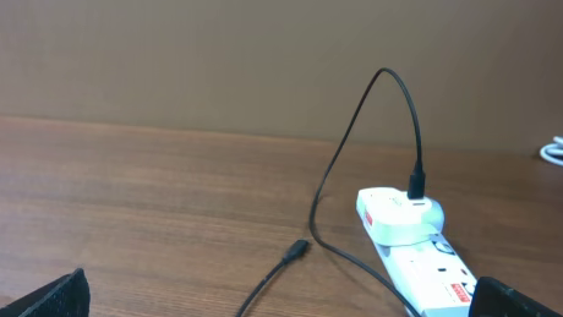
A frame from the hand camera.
(1) So how far away from us is the point at (20,238) in this picture? Tell me briefly.
Solution: The camera is 40.0 centimetres from the point at (20,238).
(2) How far does the point at (247,6) lie from the point of view of this shot? Tell me briefly.
Solution: The point at (247,6) sits about 56.4 centimetres away.
(3) Which one is deeper in the image, the point at (350,258) or the point at (436,21)? Tell me briefly.
Solution: The point at (436,21) is deeper.
(4) The point at (473,200) vs the point at (299,75): is the first one farther from the camera? (Y/N)
Solution: N
(5) Tell me the distance from the viewpoint to the point at (49,271). Tell me briefly.
Solution: Somewhere near 35.8 centimetres.
(6) The point at (247,6) from the point at (20,238), distance? Tell me briefly.
Solution: Straight line: 40.3 centimetres.
(7) Report the point-to-point distance between the point at (350,258) and the point at (473,200). Tell me briefly.
Solution: roughly 20.4 centimetres
